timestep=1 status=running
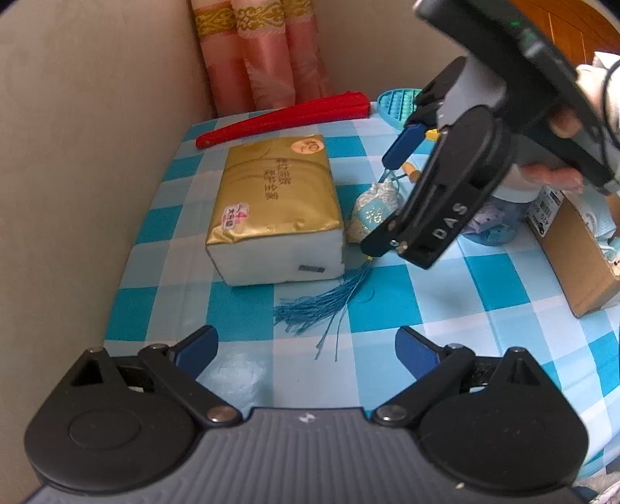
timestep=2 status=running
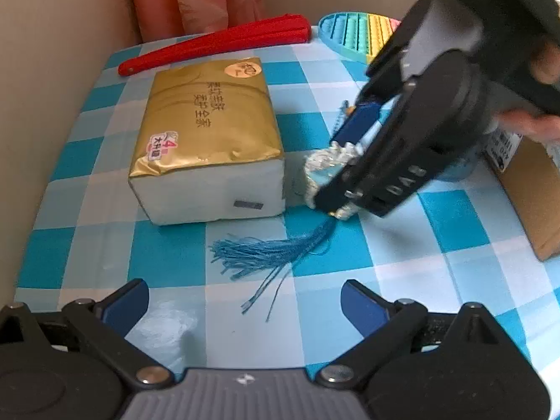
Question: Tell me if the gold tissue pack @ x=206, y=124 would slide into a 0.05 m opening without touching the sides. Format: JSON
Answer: {"answer": false}

